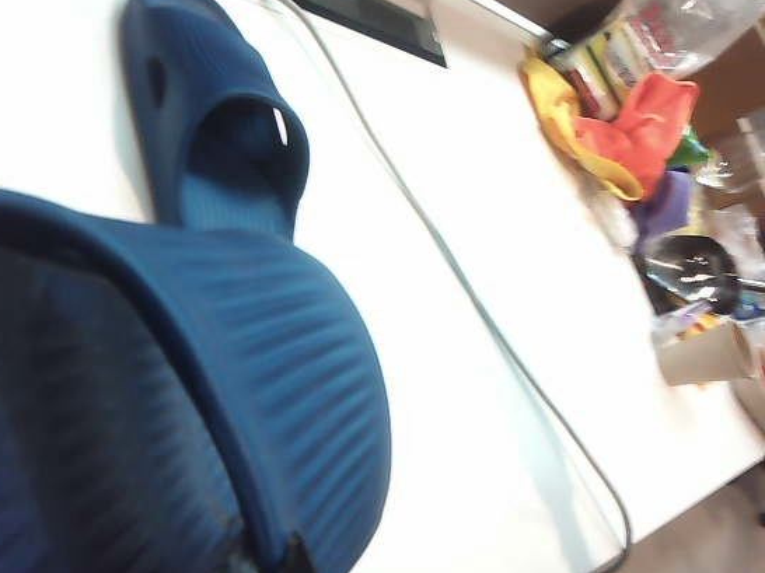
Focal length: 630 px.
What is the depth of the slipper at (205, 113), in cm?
41.0
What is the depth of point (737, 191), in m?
0.965
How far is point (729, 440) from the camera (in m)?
0.932
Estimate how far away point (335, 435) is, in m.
0.105
